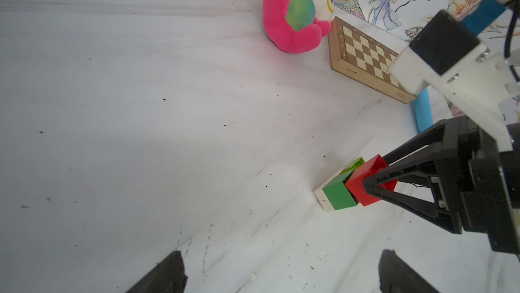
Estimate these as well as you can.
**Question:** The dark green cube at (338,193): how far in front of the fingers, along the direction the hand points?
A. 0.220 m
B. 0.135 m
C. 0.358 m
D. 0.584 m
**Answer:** B

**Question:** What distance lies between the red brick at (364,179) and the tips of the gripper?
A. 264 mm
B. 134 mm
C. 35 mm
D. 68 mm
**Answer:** B

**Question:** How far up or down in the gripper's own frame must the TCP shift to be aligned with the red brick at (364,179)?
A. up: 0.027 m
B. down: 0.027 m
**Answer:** B

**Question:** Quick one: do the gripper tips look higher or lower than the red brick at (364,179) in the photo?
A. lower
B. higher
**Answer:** A

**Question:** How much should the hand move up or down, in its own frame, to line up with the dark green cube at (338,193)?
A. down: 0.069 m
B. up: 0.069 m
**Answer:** A

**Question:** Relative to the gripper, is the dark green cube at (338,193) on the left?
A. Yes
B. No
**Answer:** B

